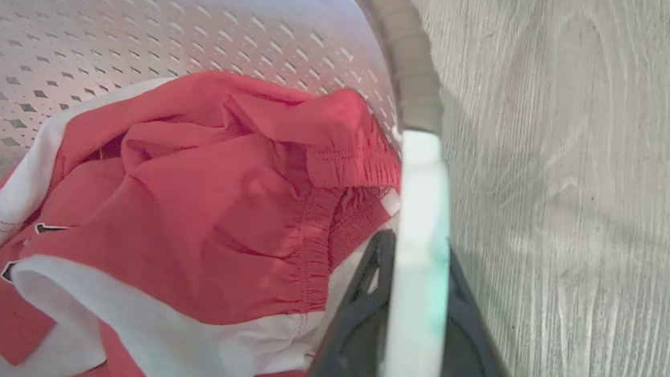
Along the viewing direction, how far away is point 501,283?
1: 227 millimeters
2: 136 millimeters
1
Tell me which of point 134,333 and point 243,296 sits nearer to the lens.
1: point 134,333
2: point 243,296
1
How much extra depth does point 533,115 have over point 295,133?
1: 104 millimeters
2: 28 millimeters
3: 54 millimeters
3
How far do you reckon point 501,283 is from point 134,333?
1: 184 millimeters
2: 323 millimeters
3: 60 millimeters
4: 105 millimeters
1
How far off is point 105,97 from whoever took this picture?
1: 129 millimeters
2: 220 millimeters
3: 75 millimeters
2
